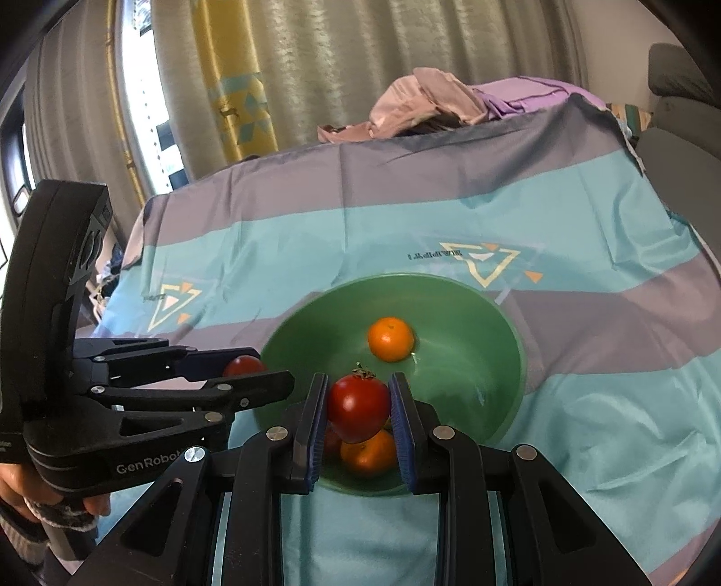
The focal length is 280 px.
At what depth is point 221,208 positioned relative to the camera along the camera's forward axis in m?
0.514

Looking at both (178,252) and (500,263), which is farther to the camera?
(178,252)

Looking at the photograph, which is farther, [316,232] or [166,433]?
[316,232]

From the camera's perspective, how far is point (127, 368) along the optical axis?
0.110 meters

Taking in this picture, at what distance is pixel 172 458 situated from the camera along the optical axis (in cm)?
6.7

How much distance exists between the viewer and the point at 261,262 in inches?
18.82

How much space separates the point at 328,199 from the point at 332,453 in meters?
0.439

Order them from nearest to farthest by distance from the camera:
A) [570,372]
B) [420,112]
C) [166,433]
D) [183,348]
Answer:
[166,433] < [183,348] < [570,372] < [420,112]

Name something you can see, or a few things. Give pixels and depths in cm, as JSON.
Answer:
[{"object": "green bowl", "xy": [472, 307], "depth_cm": 22.8}]

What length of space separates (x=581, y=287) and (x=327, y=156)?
0.511 metres

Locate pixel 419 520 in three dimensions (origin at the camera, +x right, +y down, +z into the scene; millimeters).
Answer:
(43, 149, 151)

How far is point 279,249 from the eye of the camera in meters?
0.486

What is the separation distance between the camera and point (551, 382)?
8.25 inches

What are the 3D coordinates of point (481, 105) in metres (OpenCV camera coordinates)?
(0.221, -0.370, 0.368)

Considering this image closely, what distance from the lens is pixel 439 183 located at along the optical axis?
469mm

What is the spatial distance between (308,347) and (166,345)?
0.140 meters

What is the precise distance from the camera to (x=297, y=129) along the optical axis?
2.668 feet

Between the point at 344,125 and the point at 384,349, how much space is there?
0.901 m
